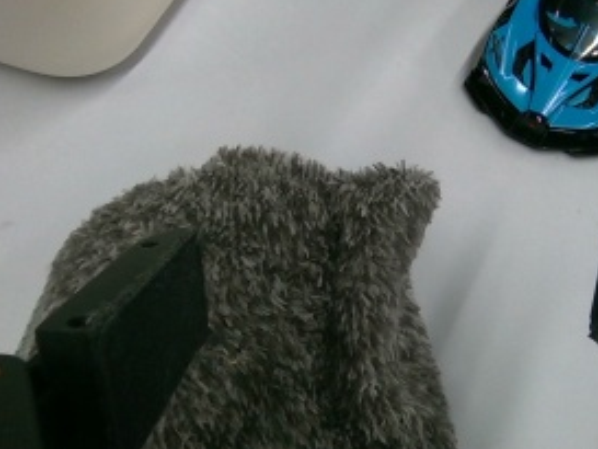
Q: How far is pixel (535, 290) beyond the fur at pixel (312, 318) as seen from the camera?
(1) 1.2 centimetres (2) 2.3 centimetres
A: (2)
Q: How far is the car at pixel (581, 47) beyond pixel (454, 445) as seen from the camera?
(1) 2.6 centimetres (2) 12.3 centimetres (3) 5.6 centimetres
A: (3)
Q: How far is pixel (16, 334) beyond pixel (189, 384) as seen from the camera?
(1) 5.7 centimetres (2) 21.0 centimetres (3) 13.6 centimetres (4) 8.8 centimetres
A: (1)
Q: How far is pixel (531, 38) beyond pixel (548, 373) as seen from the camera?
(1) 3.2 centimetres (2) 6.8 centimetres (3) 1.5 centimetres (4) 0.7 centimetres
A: (1)
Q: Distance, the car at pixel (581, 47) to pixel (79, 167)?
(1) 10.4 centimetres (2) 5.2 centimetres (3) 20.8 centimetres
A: (3)
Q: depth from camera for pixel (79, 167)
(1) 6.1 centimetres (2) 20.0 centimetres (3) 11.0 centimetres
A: (2)
